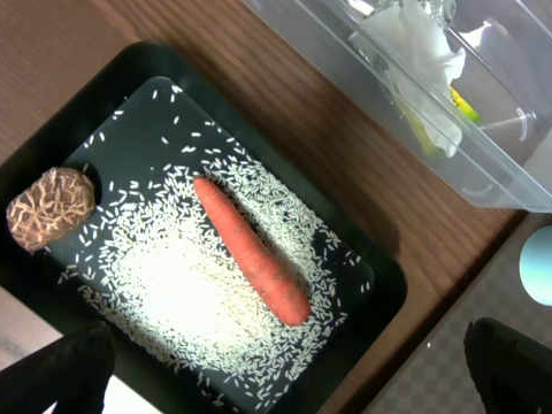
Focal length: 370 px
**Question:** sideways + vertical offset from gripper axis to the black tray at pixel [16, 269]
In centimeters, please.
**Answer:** left 19.5 cm, down 8.3 cm

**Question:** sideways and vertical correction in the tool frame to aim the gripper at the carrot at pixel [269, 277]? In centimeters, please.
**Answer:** left 1.5 cm, down 9.6 cm

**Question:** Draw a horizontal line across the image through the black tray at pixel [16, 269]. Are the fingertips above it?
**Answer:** no

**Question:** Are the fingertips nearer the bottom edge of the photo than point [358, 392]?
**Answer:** no

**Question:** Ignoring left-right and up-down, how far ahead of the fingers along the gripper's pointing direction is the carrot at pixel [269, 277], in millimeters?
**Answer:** roughly 155 mm

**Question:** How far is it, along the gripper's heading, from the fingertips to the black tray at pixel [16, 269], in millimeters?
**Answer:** roughly 146 mm

